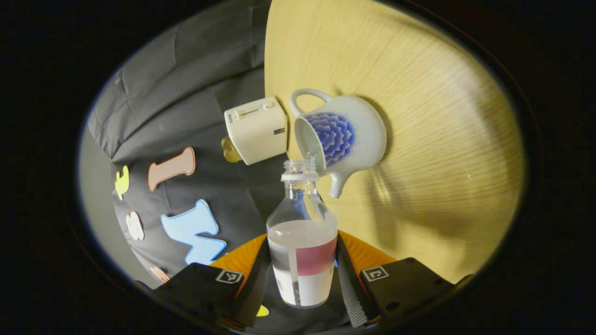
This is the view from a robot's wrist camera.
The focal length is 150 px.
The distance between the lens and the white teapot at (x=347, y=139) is 91 mm.
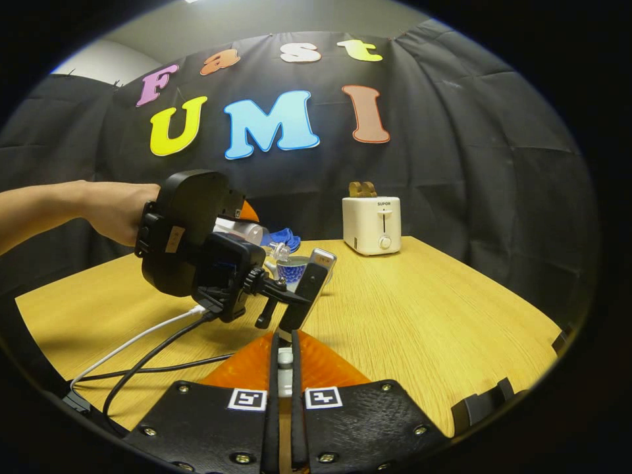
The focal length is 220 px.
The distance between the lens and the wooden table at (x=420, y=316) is 245 mm.
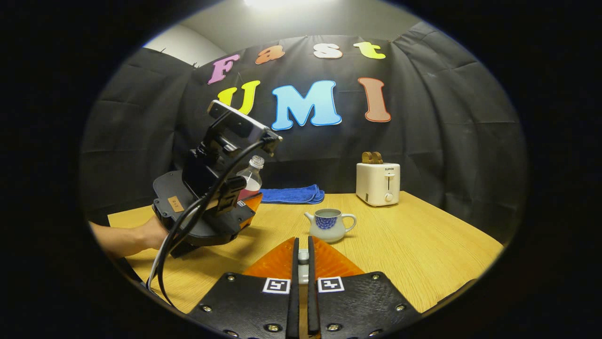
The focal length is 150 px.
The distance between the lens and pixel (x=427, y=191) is 583 mm.
